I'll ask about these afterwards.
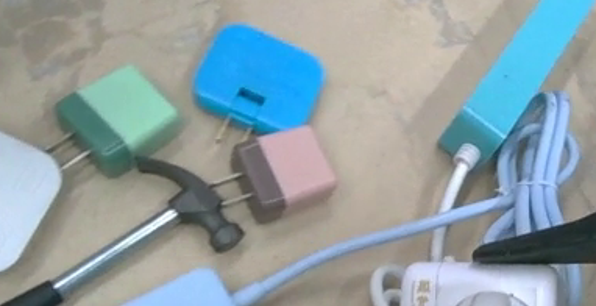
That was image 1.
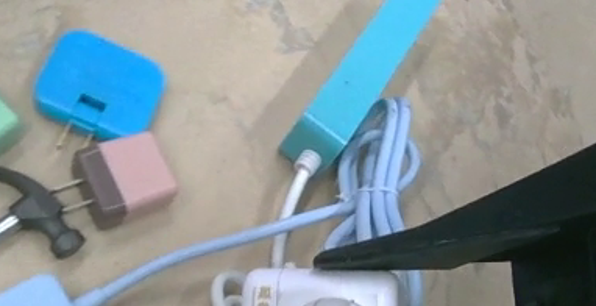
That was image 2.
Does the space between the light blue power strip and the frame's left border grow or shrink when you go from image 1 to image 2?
Shrink
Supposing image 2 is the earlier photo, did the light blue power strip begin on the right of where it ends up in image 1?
No
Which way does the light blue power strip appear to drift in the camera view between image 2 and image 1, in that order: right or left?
Right
